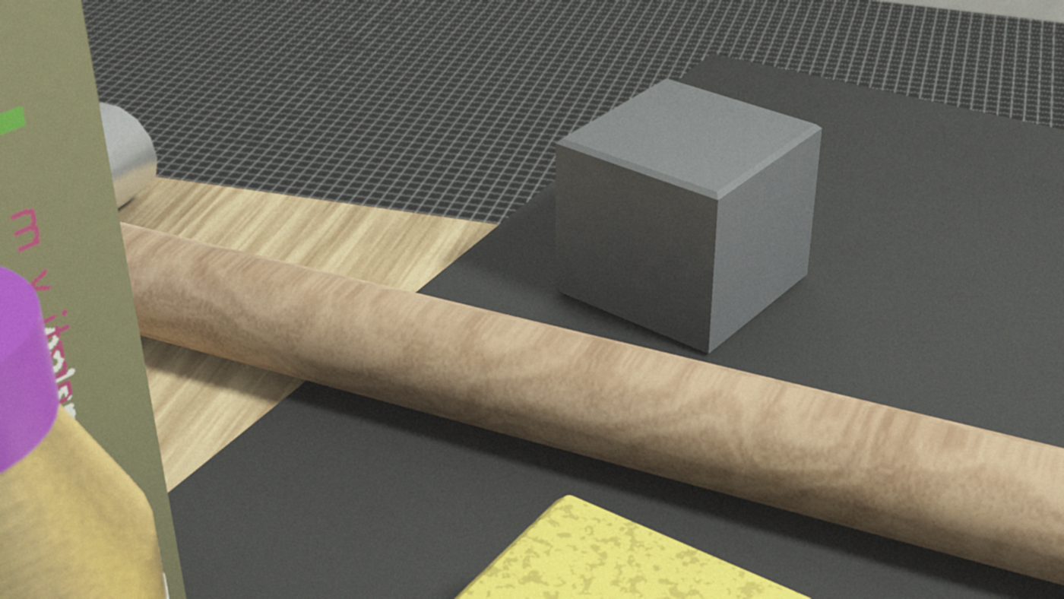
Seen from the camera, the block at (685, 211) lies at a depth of thirty-four centimetres.
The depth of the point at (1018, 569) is twenty-nine centimetres.
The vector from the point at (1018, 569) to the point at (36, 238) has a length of nineteen centimetres.
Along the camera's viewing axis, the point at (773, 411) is thirty centimetres out.
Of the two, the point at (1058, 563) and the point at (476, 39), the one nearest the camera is the point at (1058, 563).
